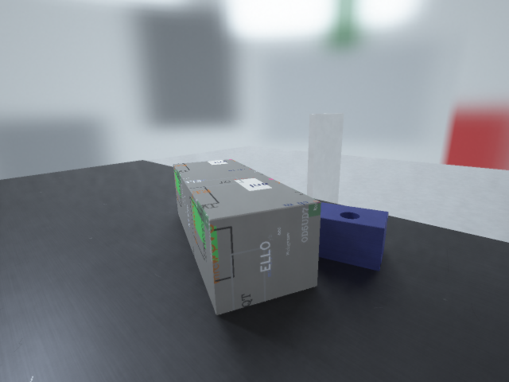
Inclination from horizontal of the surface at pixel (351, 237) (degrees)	90
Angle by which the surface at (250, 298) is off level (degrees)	90
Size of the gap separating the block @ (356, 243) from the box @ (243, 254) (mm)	22
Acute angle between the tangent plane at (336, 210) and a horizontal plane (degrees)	1
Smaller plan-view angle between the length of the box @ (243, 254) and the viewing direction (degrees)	22
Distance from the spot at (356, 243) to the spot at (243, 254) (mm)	123
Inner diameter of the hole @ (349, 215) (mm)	20
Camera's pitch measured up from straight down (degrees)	74
